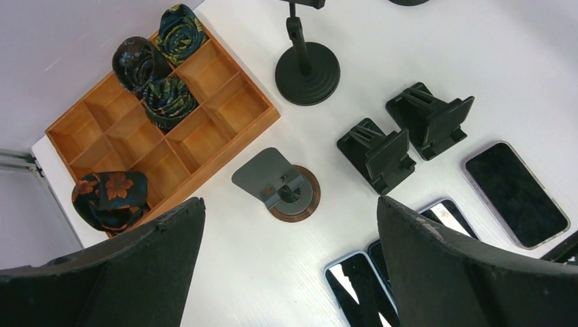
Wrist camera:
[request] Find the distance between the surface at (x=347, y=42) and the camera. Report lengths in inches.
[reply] Close to 20.0 inches.
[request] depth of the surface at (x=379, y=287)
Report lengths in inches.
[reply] Estimated at 17.0 inches.
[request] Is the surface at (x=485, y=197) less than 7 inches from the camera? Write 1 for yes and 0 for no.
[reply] 0
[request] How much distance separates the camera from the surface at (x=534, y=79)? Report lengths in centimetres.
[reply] About 44.8 centimetres from the camera.
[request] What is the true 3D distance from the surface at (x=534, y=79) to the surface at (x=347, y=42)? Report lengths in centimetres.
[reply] That's roughly 29.5 centimetres.
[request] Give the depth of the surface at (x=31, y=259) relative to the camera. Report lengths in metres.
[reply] The camera is 0.503 metres from the surface at (x=31, y=259).
